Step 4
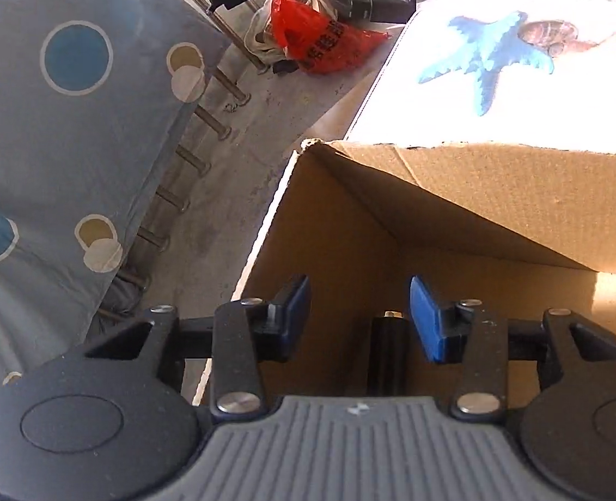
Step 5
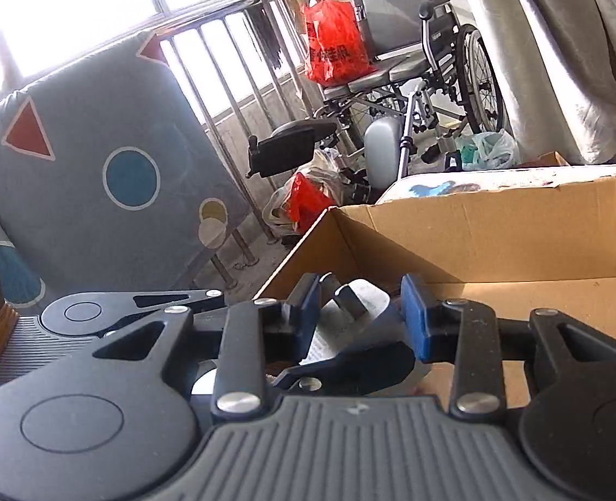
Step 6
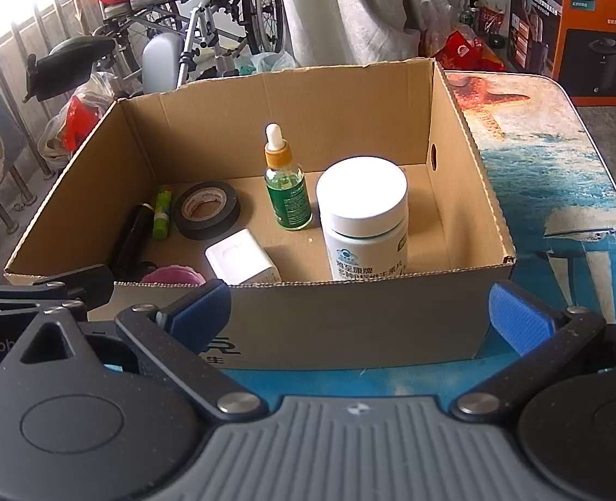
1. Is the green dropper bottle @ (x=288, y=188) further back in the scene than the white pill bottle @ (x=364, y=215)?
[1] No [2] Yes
2
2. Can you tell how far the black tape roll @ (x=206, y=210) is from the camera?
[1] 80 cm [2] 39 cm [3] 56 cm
2
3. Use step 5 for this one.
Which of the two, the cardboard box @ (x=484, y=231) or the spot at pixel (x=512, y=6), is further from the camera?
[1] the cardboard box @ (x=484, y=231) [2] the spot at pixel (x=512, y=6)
2
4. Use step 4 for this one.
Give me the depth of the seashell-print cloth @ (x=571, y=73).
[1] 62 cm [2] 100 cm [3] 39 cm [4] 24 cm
4
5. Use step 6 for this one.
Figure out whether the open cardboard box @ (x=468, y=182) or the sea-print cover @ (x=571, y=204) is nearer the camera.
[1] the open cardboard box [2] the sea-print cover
1
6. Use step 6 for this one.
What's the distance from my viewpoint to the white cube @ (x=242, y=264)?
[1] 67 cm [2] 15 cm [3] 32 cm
3
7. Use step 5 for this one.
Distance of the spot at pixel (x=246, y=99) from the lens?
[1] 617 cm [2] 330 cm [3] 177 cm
3
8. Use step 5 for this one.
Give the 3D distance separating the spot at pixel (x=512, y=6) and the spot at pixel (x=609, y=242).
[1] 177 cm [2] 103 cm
2
